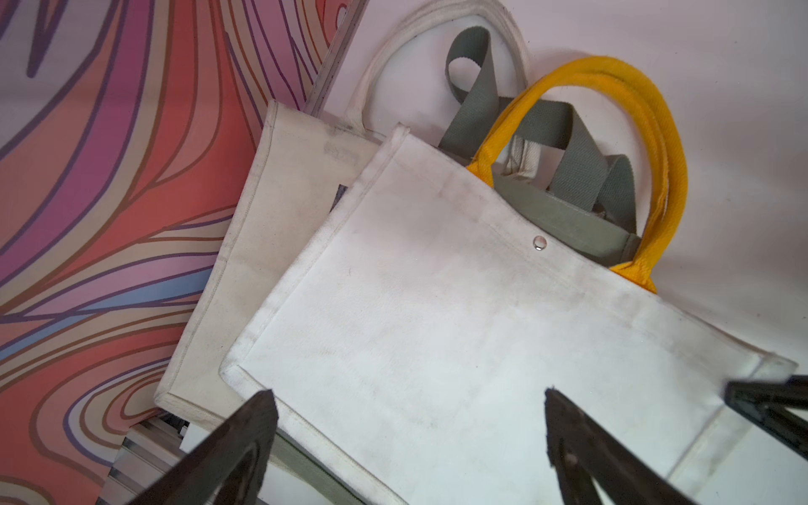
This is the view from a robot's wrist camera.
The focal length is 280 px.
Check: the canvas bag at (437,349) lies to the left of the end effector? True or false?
False.
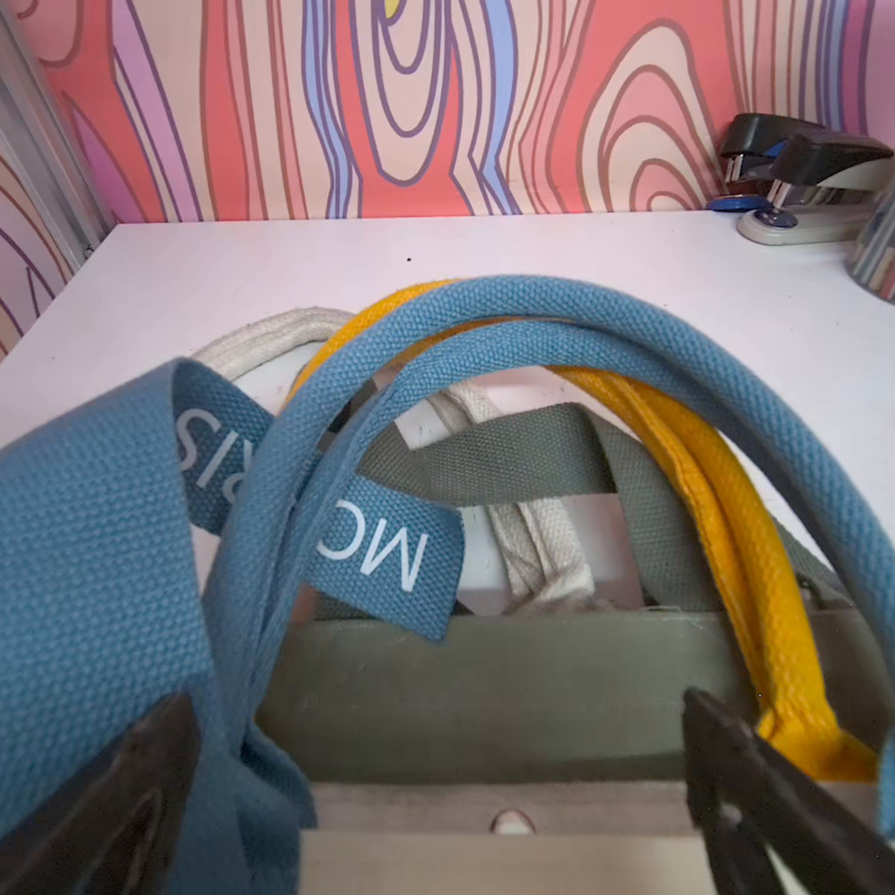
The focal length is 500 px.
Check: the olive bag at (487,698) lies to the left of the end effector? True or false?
False.
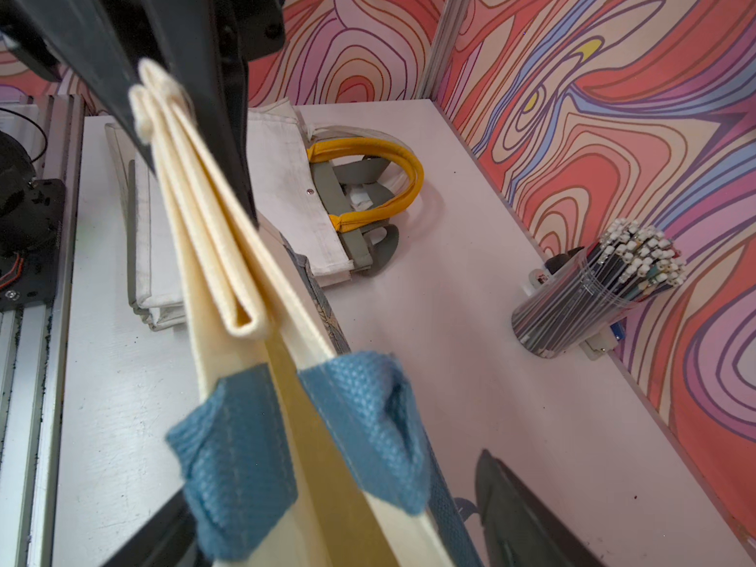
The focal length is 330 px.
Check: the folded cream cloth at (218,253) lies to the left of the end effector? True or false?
True.
